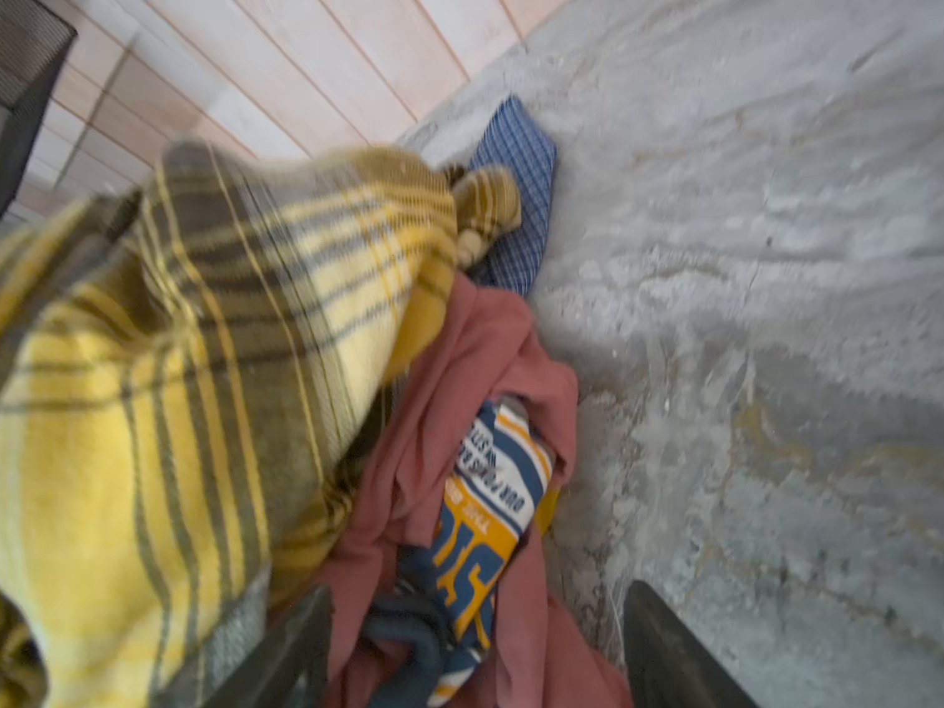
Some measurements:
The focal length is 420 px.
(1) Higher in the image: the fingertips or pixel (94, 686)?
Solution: The fingertips
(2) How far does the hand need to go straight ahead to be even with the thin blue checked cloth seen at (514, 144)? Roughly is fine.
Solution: Around 0.26 meters
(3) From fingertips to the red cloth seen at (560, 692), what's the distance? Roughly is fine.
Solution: Around 0.08 meters
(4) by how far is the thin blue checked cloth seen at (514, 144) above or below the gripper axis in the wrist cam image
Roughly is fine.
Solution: Up 0.09 meters
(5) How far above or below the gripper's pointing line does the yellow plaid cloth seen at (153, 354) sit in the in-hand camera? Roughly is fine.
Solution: Up 0.04 meters
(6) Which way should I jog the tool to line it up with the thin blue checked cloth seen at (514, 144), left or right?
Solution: Right
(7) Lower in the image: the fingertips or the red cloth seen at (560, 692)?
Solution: The red cloth seen at (560, 692)
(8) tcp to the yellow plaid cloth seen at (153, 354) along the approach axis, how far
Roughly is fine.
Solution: Around 0.04 meters
